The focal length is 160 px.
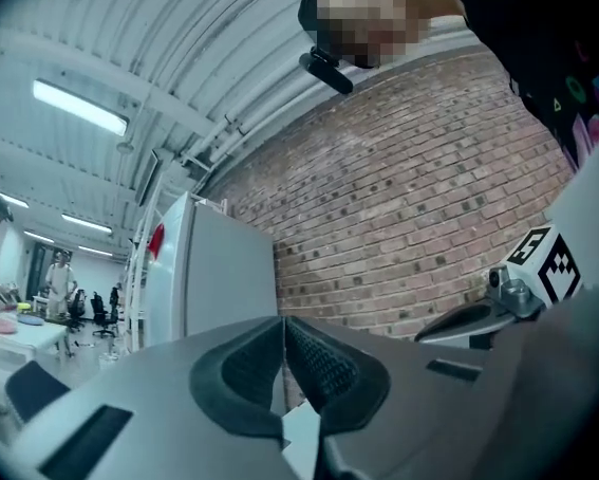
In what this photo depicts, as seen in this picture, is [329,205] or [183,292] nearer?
[183,292]

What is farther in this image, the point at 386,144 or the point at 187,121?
the point at 187,121

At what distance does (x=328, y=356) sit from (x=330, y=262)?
77.7 cm

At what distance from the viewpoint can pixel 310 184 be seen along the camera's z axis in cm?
101.7

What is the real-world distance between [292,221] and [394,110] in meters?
1.006

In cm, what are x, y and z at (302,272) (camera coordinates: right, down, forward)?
(1.9, 18.3, 89.5)

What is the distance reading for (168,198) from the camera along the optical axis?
39.69 inches

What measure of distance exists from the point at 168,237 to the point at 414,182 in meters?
1.136

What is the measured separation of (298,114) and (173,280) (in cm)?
160.9

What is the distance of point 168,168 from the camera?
1.490m

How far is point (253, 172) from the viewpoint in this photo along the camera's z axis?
1.427 meters

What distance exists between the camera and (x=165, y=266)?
0.478m

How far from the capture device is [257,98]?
3.452ft

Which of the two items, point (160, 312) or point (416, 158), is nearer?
point (160, 312)

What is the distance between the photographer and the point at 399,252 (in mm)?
661

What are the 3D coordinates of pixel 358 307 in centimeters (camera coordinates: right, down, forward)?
(27.8, 31.0, 69.7)

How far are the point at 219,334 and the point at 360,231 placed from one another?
795 millimetres

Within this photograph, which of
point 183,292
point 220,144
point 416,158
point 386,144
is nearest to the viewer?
point 183,292

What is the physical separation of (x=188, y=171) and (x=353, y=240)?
2.026 metres

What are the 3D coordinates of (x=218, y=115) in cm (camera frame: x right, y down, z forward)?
(-87.7, -140.2, 137.4)

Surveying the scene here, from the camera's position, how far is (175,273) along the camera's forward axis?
1.414 feet

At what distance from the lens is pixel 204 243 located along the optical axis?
562mm

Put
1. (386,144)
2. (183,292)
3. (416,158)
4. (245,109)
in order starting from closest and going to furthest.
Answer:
(183,292) → (416,158) → (386,144) → (245,109)
